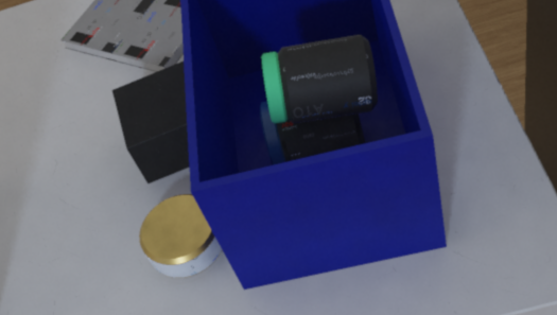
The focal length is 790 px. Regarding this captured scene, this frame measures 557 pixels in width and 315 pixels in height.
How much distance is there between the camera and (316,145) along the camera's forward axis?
779mm

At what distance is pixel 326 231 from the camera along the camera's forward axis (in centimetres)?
71.3

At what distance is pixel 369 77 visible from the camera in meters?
0.71

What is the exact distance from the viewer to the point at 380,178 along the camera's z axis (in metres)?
0.66

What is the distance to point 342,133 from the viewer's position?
0.77m

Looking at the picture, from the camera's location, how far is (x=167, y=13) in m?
1.04

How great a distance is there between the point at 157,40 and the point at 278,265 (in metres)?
0.40

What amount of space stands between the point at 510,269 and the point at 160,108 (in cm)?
39.8

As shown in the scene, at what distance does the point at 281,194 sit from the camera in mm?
662

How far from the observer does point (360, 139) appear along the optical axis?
0.78m

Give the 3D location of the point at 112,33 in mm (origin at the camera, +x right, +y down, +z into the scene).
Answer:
(-221, -166, 1043)

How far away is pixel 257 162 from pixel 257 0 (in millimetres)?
179

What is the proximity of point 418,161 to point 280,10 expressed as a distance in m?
0.31

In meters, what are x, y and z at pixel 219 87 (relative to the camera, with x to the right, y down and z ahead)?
(-0.066, -0.077, 0.867)

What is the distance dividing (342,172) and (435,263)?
0.16 meters

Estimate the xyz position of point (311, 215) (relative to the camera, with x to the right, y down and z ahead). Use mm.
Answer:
(29, 51, 691)

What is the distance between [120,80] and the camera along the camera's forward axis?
1.01 metres
